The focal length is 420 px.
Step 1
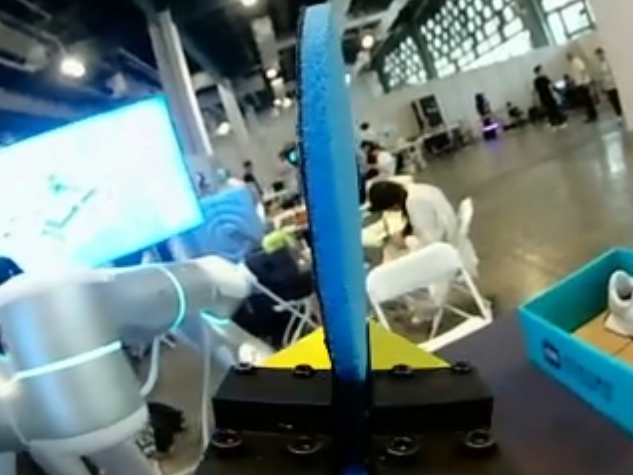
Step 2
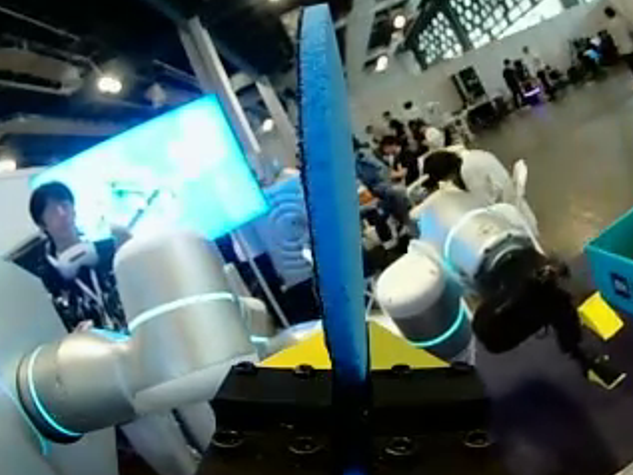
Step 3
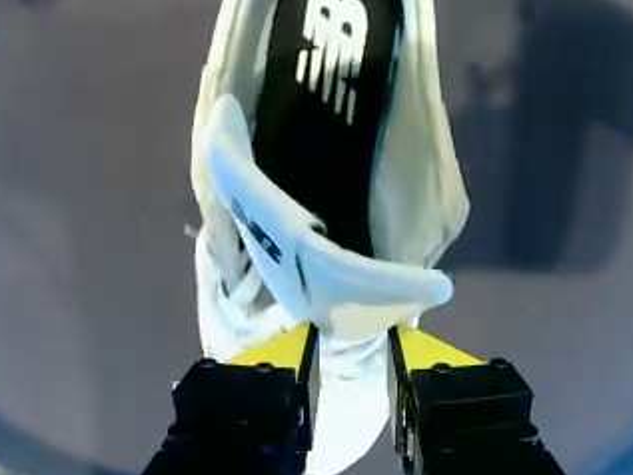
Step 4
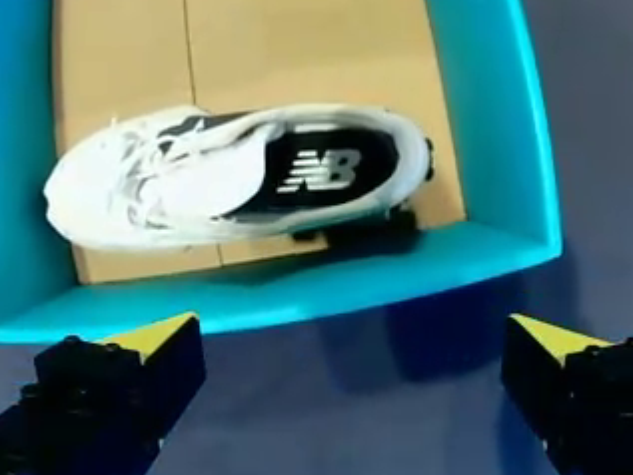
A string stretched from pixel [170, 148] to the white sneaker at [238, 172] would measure 6 cm.
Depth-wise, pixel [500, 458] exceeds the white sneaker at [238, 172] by 17 cm.
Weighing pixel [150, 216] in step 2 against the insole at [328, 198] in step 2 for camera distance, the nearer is the insole at [328, 198] in step 2.
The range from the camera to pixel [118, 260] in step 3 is 24 cm.
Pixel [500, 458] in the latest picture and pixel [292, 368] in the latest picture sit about 26 cm from each other.
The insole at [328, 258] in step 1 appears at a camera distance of 8 cm.
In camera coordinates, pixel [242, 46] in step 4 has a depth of 32 cm.
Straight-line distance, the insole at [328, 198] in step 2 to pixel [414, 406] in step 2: 4 cm.
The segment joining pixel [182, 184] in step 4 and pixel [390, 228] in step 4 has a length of 18 cm.
